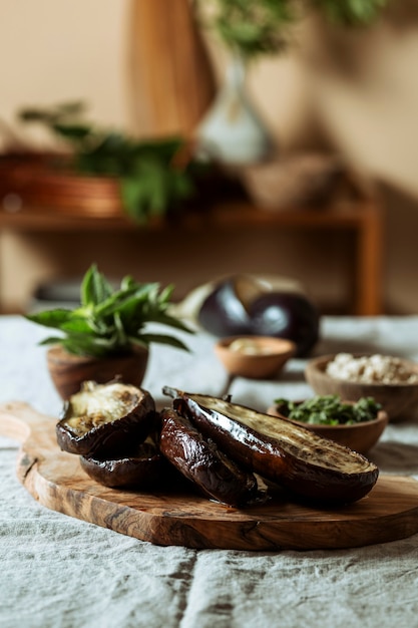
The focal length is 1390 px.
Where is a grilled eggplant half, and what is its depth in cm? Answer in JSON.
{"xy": [280, 449], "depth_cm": 108.3}
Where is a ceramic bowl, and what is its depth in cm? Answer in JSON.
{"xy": [347, 432], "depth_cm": 124.0}
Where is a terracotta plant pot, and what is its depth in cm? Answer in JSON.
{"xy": [93, 369], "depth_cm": 138.7}
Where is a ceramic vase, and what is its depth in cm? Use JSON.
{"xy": [235, 123], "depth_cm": 262.2}
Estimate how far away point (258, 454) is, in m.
1.089
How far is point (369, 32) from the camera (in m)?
2.779
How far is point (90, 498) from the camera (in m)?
1.130
